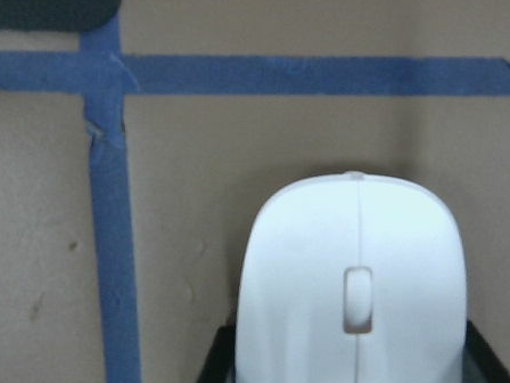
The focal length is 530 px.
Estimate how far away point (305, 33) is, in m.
0.133
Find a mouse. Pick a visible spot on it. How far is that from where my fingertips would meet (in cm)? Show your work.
Where the fingertips would meet: at (342, 349), depth ≈ 16.0 cm
Mouse: at (351, 318), depth ≈ 12.7 cm
Ahead = object depth - fingertip depth = 12.7 - 16.0 = -3.3 cm
Right of the fingertips ≈ -0.1 cm
Down from the fingertips ≈ -1.9 cm
Total distance = √(ahead² + right² + down²) = √((-3.3)² + (-0.1)² + (-1.9)²) = 3.8 cm
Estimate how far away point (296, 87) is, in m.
0.136
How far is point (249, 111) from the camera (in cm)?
13.6
